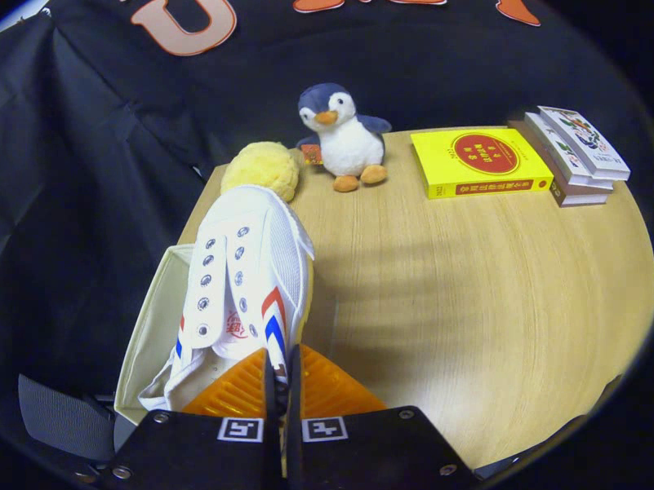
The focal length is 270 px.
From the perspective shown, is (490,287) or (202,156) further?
(202,156)

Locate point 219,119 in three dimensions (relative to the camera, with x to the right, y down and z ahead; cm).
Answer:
(-33.7, -47.6, 73.5)

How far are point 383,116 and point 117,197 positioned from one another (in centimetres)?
91.1

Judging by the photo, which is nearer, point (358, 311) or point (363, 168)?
point (358, 311)

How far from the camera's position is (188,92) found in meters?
0.63

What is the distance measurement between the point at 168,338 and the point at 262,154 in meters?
0.40

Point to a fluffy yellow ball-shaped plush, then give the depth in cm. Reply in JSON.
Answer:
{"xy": [260, 169], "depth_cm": 45.8}

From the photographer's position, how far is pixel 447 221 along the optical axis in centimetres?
41.2

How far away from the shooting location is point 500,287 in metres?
0.33

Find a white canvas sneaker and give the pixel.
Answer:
(241, 277)

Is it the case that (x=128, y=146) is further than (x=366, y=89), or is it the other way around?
(x=128, y=146)

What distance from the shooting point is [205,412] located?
7.3 centimetres

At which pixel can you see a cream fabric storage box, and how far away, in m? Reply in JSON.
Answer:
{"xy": [151, 335], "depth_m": 0.264}

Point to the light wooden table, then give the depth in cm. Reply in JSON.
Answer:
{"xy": [469, 293], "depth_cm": 33.7}

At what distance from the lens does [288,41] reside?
0.45 meters

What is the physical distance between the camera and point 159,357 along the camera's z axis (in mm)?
268

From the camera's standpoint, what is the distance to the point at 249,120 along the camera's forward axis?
2.371ft

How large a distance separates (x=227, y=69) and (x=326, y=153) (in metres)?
0.44

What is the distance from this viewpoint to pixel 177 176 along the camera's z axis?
2.793 ft

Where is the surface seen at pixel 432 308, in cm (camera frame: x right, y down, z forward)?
(14.8, 9.9, 34.1)

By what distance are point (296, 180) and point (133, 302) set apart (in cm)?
76.4
